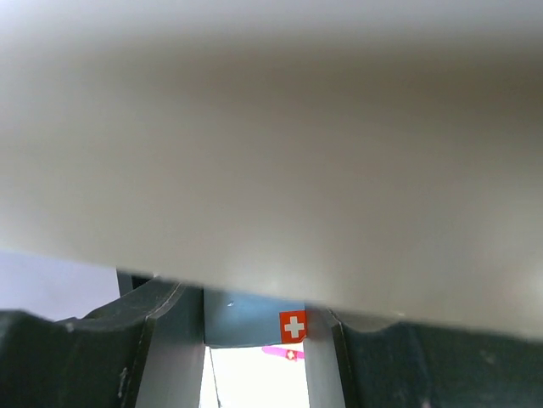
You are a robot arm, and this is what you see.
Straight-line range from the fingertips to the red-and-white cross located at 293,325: four centimetres.
